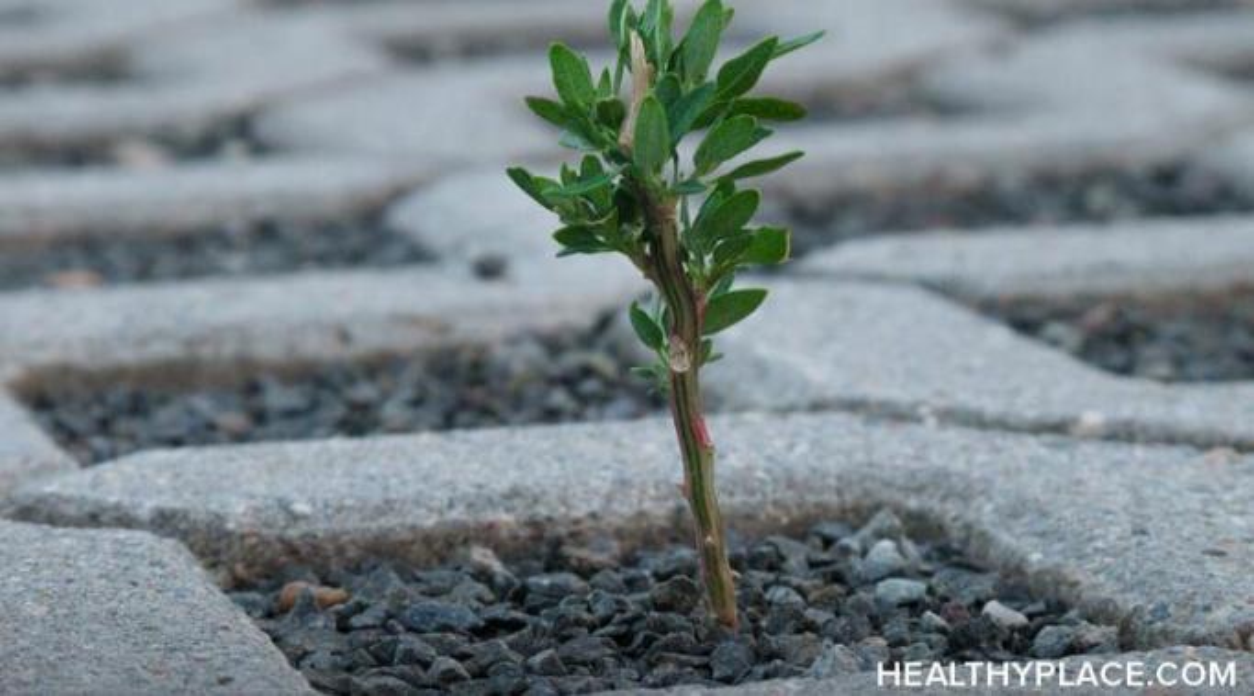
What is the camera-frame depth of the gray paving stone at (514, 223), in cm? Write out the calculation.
Edges: (387, 212), (644, 284)
True size parallel to the image plane ≈ 4.5 cm
Size in pixels = √((644 - 387)² + (284 - 212)²) = 267 px
Focal length ≈ 5330 px
Distance from the camera = focal length × true size / size in pixels = 5330 × 4.5 / 267 = 89.8 cm
